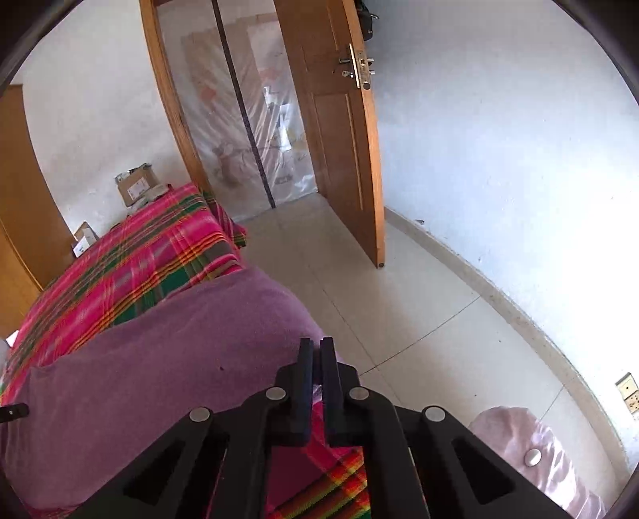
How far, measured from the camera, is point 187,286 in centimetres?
23.0

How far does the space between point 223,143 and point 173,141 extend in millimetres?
440

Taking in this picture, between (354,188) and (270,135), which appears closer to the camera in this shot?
(354,188)

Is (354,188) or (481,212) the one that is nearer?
(481,212)

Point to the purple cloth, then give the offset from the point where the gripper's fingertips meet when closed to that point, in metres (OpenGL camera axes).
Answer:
(179, 351), offset (-0.100, -0.016, -0.022)

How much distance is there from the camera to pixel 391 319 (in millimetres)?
977

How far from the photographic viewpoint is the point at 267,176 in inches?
68.20

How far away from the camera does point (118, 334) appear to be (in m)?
0.17

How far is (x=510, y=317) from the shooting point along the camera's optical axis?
0.79 metres

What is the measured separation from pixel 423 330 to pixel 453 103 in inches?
35.70

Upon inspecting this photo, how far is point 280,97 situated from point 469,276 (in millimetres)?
1664

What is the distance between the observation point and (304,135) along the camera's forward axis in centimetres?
164.7

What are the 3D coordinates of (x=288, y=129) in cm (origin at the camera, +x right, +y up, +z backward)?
(-21.6, 111.3, -157.6)

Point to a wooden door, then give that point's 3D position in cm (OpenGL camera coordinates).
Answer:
(340, 159), at (11.8, 61.8, -115.4)

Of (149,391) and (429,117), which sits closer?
(149,391)

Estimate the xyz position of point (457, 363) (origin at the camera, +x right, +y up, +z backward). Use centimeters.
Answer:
(52.0, -31.4, -76.6)

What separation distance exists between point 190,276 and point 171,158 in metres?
1.33

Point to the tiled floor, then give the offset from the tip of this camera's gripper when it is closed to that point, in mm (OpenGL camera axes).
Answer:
(399, 300), offset (360, -54, -904)

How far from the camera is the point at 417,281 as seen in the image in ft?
3.54

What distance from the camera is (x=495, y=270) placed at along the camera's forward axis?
0.82 m
